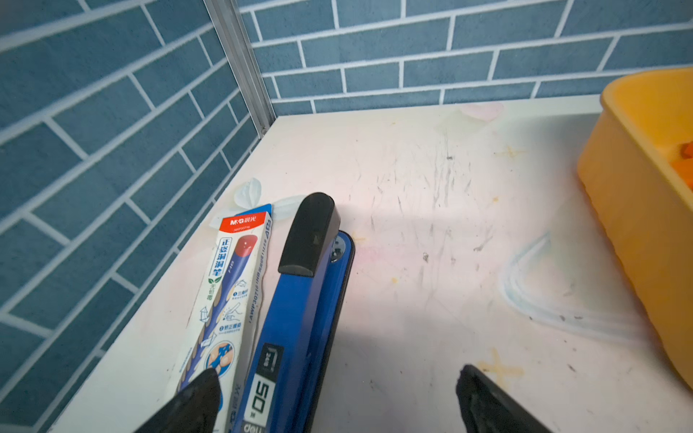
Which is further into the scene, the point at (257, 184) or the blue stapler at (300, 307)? the point at (257, 184)
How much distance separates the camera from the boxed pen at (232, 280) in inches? 8.4 inches
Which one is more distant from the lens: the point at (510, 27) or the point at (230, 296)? the point at (510, 27)
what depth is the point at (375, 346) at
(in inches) 6.6 inches
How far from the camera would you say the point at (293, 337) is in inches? 5.7 inches
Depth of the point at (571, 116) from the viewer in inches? 11.4 inches
